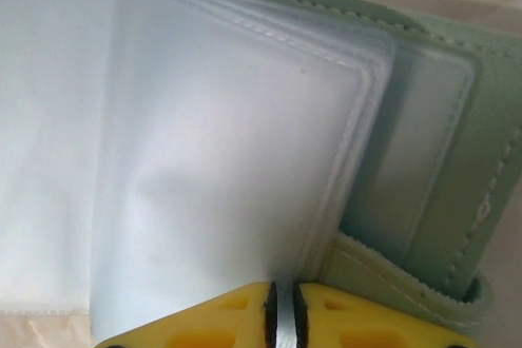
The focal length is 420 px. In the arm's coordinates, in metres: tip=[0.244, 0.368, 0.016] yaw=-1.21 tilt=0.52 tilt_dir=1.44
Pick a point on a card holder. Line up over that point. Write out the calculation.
Card holder: at (476, 152)
Spot straight below the gripper: (288, 302)
Offset right in the image ≈ 0.036 m
Offset up in the image ≈ 0.038 m
Image right, in the arm's axes = (cos(yaw), sin(yaw)) = (cos(-1.21), sin(-1.21)) = (0.353, -0.936)
Image up, in the arm's axes = (-sin(yaw), cos(yaw)) = (0.936, 0.353)
Move = offset right × image right + offset up × image up = 0.036 × (0.353, -0.936) + 0.038 × (0.936, 0.353) = (0.048, -0.020) m
Target = tip + move = (0.244, 0.368) + (0.048, -0.020) = (0.292, 0.348) m
Length of the move = √(0.048² + (-0.020)²) = 0.052 m
Lined up already (within 0.02 m)? 0.052 ≥ 0.02, so no
